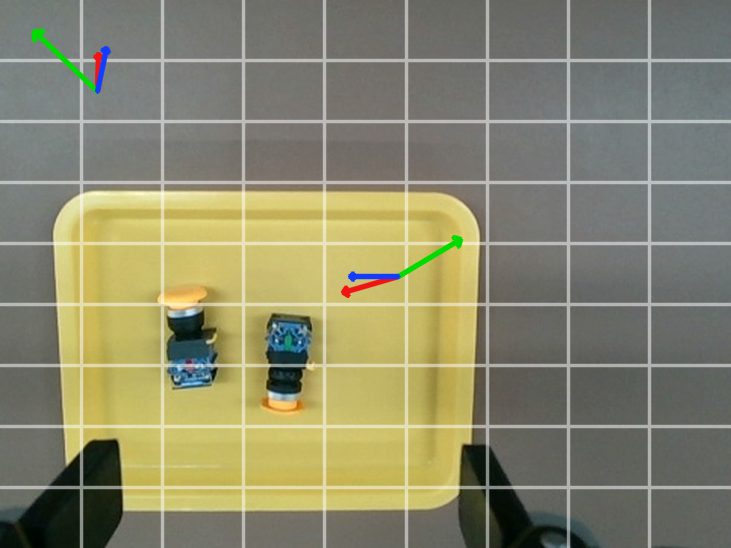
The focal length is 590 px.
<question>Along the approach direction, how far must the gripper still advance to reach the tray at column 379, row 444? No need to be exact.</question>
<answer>330 millimetres along the approach axis.</answer>
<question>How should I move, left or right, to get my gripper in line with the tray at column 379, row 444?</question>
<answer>Right, I think.</answer>
